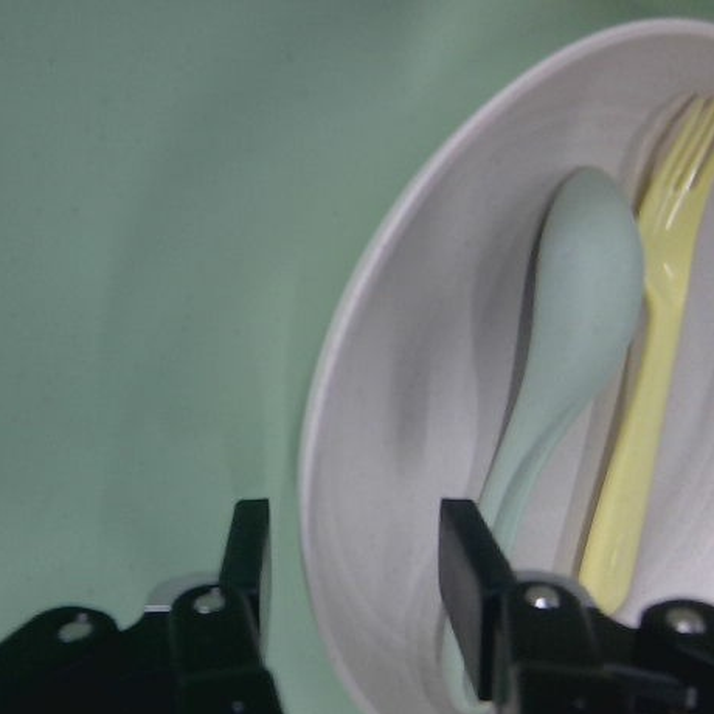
The horizontal offset in the image from the tool tip to the spoon near (x=589, y=275) is 2 inches to the right.
Along where the gripper points, the separation between its tips and the plate near (x=415, y=376) is 1 inch.
In camera coordinates, the spoon near (x=589, y=275) has a depth of 7 inches.
